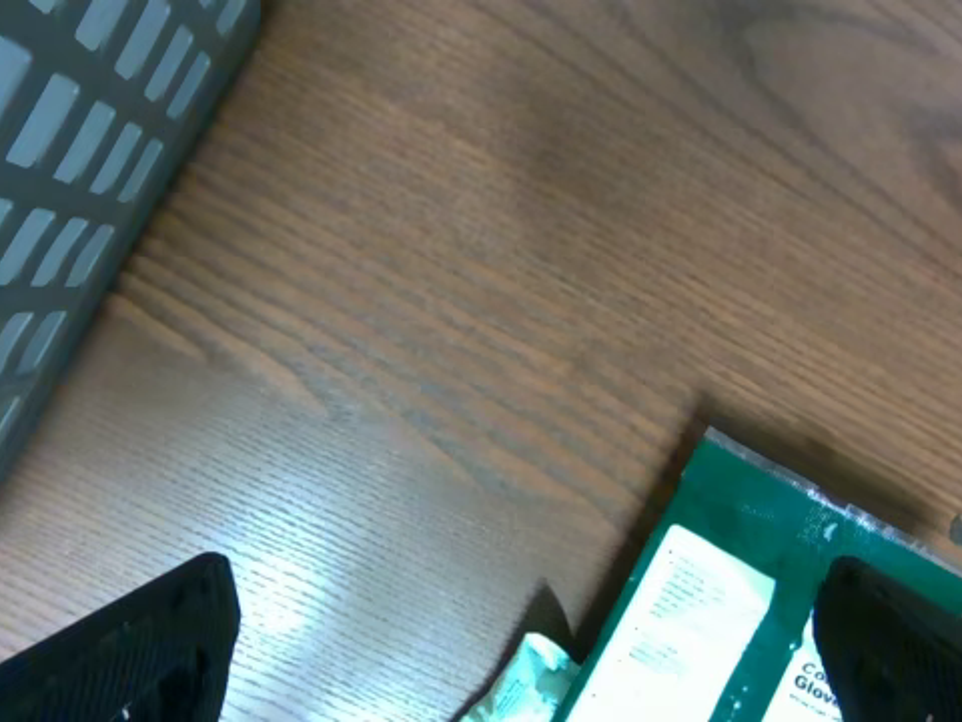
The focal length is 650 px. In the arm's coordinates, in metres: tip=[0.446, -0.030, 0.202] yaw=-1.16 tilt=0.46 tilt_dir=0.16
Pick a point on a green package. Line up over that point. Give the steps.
Green package: pixel (706, 654)
Where the gripper would land: (465, 428)
Error right in the picture ≈ 0.101 m
Error up in the picture ≈ -0.093 m
Picture right, in the arm's axes = (cos(yaw), sin(yaw)) = (cos(-1.16), sin(-1.16)) = (0.399, -0.917)
Picture up, in the arm's axes = (-sin(yaw), cos(yaw)) = (0.917, 0.399)
Move = error right * picture right + error up * picture up = 0.101 * (0.399, -0.917) + (-0.093) * (0.917, 0.399) = (-0.045, -0.130) m
Target = tip + move = (0.446, -0.030) + (-0.045, -0.130) = (0.401, -0.160) m
Length of the move = sqrt((-0.045)^2 + (-0.130)^2) = 0.138 m
Already lined up (within 0.02 m)? 0.138 >= 0.02, so no
